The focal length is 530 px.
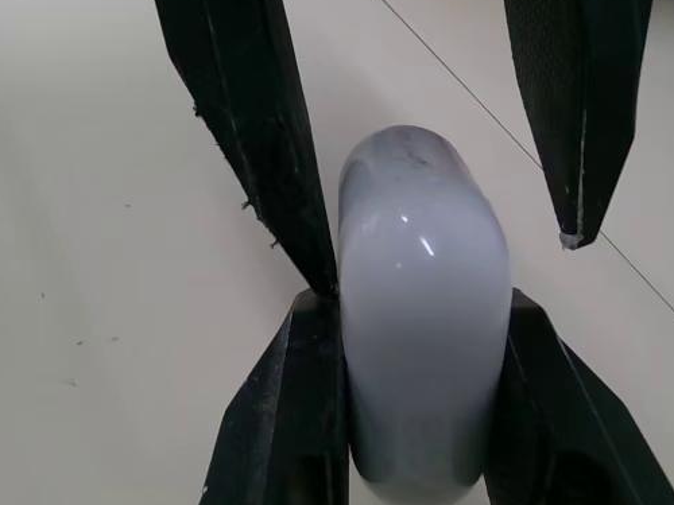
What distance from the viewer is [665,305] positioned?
21.6 centimetres

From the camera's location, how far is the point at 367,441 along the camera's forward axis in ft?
0.229

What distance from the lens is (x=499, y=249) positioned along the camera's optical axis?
0.064 meters

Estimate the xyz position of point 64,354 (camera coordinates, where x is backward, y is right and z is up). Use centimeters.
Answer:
(-17.4, -8.8, -3.3)

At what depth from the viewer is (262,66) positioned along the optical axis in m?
0.070

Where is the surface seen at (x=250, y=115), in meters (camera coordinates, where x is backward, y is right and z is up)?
(-0.071, -0.012, 0.018)

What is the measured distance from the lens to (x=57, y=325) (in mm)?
179

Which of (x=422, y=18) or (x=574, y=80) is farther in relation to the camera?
(x=422, y=18)

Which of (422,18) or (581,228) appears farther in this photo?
(422,18)

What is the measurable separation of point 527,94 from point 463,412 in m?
0.056

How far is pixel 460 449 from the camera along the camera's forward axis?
2.70 inches

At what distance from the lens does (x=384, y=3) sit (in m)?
0.327

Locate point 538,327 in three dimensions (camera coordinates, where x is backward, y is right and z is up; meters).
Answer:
(-0.070, 0.027, -0.010)

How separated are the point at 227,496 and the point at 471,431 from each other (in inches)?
1.22

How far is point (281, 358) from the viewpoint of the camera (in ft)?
0.222

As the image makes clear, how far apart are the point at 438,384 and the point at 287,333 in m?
0.021

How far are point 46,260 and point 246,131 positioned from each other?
0.152 meters

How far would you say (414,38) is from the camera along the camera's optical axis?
1.015 ft

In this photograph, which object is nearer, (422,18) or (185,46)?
(185,46)

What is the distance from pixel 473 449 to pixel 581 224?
37 millimetres

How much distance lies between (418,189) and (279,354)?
2.8 cm
